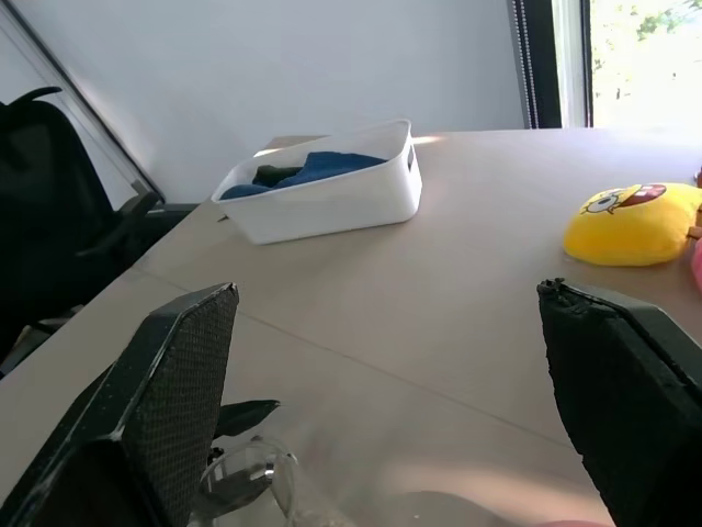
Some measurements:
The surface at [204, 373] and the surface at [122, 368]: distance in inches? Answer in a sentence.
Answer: A straight line from the surface at [204, 373] to the surface at [122, 368] would be 0.7 inches long.
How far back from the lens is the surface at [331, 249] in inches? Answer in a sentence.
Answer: The camera sees the surface at [331, 249] at a depth of 21.1 inches.
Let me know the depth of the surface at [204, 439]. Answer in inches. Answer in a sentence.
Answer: The distance between the lens and the surface at [204, 439] is 3.0 inches.
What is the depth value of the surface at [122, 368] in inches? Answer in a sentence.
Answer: Along the camera's viewing axis, the surface at [122, 368] is 2.5 inches out.
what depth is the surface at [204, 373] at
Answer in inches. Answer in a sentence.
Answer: The image puts the surface at [204, 373] at a depth of 3.1 inches.
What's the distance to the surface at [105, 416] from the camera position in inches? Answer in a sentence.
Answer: In camera coordinates, the surface at [105, 416] has a depth of 2.2 inches.
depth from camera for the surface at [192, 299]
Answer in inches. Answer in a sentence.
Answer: The surface at [192, 299] sits 3.3 inches from the camera.
